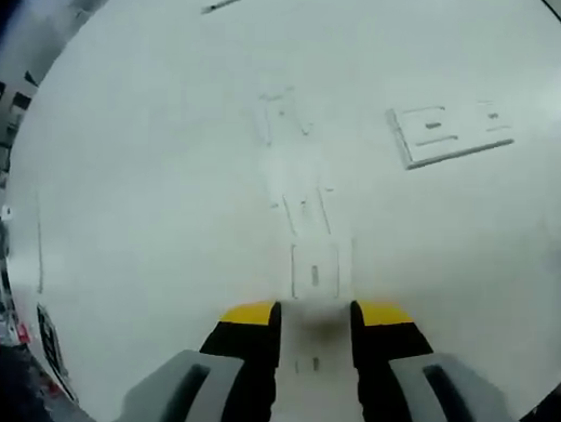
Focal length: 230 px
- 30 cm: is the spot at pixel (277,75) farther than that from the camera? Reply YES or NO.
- NO
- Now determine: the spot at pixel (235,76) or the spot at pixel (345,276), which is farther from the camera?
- I'd go with the spot at pixel (235,76).
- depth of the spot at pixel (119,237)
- The depth is 17.7 cm.
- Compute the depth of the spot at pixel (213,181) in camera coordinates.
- Its depth is about 15.5 cm.
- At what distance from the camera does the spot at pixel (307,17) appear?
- Around 15.2 cm.
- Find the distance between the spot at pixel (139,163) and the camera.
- It's about 17.6 cm away.
